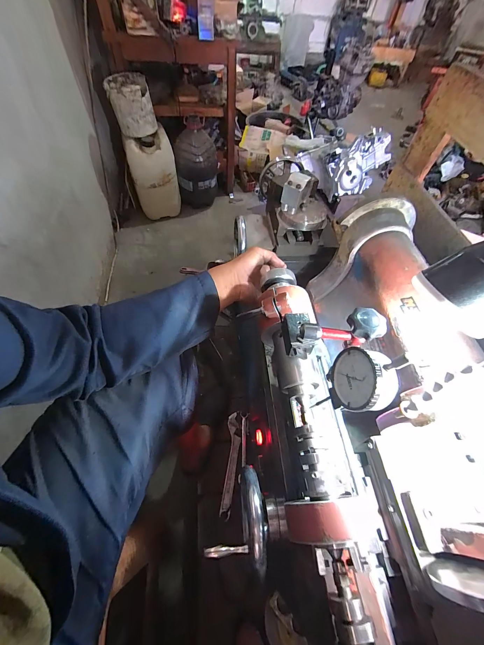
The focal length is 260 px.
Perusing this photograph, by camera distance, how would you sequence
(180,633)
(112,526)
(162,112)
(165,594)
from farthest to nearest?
(162,112)
(165,594)
(180,633)
(112,526)

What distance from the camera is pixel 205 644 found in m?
0.595

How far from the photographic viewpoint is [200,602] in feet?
2.224

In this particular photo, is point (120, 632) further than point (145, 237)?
No

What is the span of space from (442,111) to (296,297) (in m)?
0.729

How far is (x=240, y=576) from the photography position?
2.330 feet

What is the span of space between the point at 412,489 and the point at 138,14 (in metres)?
1.828

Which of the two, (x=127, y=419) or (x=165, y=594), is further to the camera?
(x=165, y=594)

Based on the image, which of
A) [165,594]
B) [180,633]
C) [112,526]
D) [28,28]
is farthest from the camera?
[28,28]

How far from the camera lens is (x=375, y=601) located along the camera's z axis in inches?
9.99

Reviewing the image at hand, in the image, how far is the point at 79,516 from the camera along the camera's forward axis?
33.1cm

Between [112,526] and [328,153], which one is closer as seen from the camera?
[112,526]

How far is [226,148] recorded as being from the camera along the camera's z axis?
165.2 centimetres

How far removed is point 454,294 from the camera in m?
0.236

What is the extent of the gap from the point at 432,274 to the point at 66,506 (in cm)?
50.1

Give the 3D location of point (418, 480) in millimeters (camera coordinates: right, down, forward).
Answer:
(236, 212, 348)

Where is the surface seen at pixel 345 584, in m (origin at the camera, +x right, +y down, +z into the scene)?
(0.092, 0.233, 0.231)

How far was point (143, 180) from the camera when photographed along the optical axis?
1.435m

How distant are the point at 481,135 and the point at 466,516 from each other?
2.325ft

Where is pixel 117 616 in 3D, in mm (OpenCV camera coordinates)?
(-330, 782, 691)

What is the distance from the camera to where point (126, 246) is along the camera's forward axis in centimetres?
150.6

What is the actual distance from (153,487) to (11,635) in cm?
77.4

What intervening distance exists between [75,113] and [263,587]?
6.473 feet
